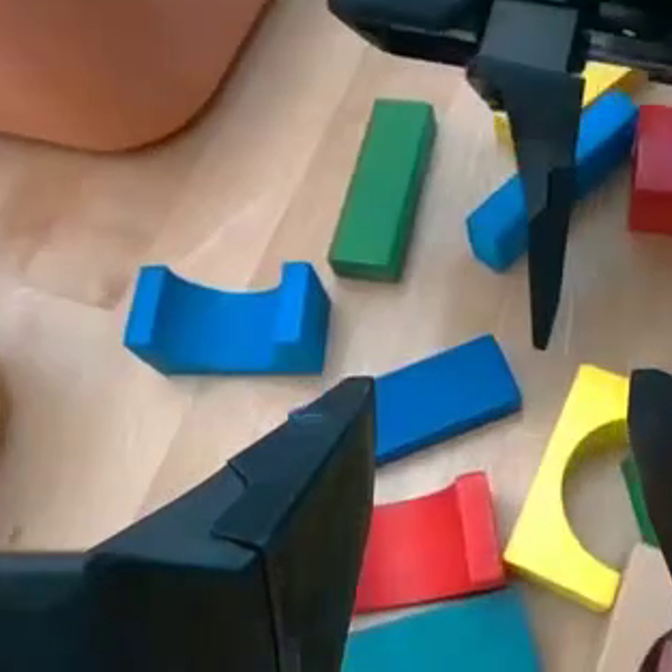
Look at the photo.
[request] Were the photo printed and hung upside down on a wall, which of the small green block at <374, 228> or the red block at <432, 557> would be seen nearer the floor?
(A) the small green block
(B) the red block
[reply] (A) the small green block
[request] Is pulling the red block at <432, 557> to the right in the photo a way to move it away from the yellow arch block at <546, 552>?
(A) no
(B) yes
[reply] (A) no
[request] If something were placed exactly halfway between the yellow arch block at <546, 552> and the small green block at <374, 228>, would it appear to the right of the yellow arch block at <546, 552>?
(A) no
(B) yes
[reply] (A) no
